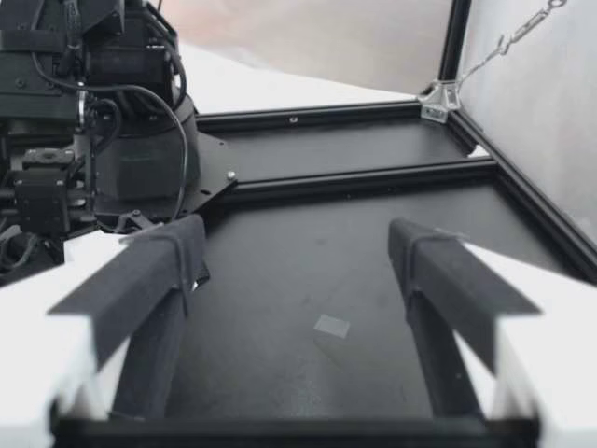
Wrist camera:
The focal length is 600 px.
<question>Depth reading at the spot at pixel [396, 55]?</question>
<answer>about 84.3 cm</answer>
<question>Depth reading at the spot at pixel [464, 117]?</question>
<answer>about 79.7 cm</answer>
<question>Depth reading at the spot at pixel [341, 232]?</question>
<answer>about 61.7 cm</answer>
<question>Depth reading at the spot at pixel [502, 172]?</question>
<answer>about 69.6 cm</answer>
